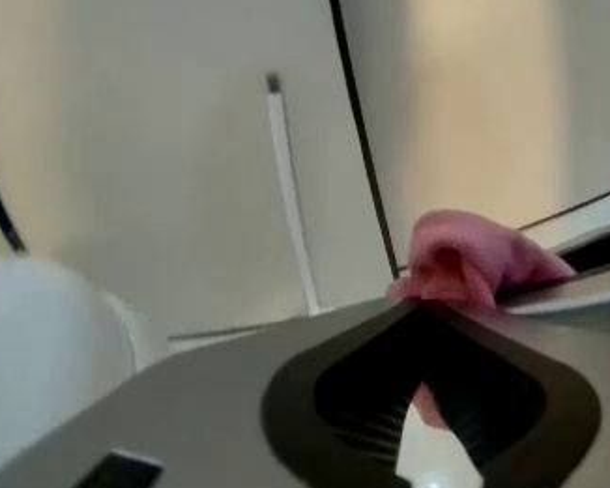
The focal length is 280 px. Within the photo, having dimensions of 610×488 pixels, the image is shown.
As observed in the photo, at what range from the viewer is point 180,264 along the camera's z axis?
510mm

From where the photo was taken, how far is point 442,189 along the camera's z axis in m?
0.447

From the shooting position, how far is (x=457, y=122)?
0.385 metres

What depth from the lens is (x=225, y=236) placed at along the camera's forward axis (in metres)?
0.477

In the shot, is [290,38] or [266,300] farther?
[266,300]

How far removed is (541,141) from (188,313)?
2.522ft

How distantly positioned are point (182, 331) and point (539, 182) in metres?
0.792

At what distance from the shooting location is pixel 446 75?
347 mm

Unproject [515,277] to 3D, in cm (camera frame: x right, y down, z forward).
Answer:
(8.2, 1.8, 9.5)

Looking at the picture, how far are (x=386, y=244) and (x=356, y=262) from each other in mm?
62

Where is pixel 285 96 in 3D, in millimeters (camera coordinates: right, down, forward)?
(-36, -202, 366)

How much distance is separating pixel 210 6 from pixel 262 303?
484 millimetres

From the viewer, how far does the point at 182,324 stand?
0.582m

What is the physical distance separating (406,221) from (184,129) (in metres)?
0.387

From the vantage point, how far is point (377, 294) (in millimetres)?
537

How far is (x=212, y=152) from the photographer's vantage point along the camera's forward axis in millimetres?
410

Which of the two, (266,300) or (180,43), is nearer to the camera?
(180,43)

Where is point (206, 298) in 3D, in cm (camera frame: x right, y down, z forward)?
(-18.0, 10.1, 54.5)

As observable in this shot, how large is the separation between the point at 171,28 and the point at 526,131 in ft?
2.048

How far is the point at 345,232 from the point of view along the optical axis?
1.547 ft

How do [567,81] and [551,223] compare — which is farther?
[551,223]
